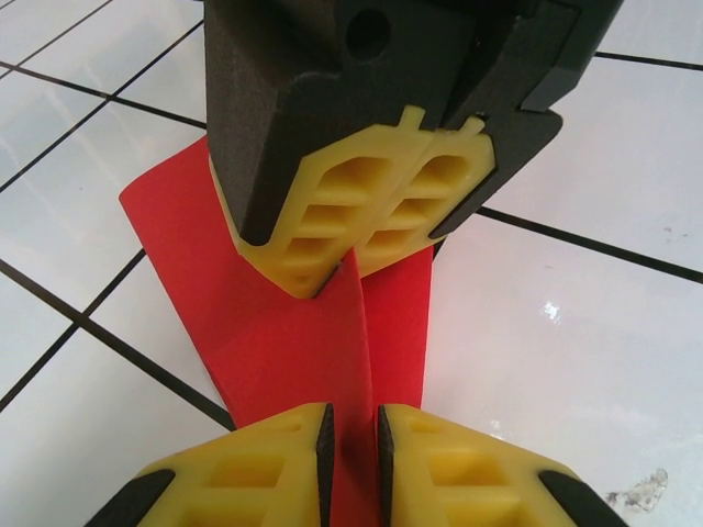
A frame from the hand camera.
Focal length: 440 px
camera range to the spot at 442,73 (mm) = 60
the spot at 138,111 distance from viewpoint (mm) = 222
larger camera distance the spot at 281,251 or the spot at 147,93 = spot at 147,93
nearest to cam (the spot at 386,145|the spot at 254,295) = spot at 386,145
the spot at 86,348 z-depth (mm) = 147
